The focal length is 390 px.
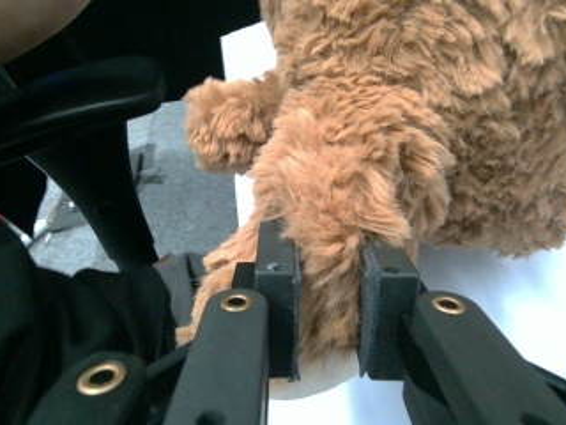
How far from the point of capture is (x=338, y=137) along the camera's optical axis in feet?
0.32

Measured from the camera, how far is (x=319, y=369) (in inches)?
3.82

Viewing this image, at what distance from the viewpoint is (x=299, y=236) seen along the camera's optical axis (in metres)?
0.09

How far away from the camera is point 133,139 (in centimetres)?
154.7

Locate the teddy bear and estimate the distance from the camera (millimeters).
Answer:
(457, 115), 109 millimeters

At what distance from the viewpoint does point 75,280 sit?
33.7 centimetres

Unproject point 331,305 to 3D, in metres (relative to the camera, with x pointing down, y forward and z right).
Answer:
(0.022, 0.091, 0.012)

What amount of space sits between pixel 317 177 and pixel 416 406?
53 millimetres

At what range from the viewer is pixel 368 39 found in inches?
4.07

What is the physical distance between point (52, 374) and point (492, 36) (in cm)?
29.0

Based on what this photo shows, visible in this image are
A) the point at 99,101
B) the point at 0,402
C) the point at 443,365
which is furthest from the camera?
the point at 99,101

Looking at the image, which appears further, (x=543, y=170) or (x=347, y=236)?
(x=543, y=170)

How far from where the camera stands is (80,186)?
0.41 meters

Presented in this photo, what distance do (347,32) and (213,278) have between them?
75 millimetres

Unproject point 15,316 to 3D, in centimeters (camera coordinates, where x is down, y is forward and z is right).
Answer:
(6.5, 23.9, -16.9)

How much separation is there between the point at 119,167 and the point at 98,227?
9.9 cm

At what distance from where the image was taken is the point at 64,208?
1328mm

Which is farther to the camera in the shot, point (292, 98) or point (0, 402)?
point (0, 402)
